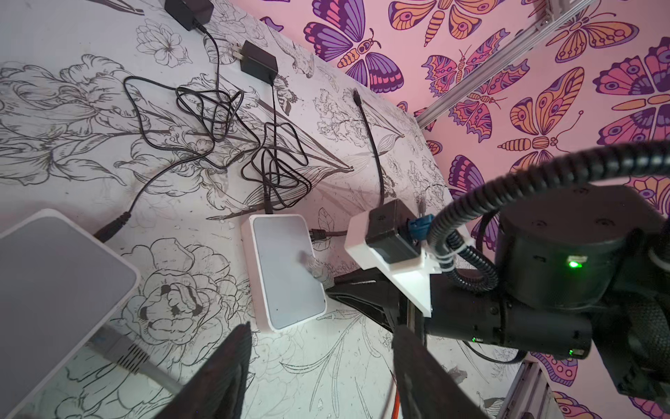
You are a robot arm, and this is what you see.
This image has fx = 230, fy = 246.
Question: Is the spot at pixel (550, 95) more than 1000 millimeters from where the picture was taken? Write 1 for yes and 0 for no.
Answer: 0

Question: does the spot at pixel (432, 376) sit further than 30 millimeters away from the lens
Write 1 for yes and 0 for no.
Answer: 1

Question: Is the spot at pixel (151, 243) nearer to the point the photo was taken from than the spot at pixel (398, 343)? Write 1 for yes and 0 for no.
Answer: 0

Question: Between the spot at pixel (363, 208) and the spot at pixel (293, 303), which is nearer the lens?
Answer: The spot at pixel (293, 303)

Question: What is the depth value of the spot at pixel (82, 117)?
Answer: 194 millimeters

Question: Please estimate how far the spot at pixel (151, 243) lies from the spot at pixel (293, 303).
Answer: 127 millimeters

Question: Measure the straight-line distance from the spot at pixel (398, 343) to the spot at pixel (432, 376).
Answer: 24 millimeters

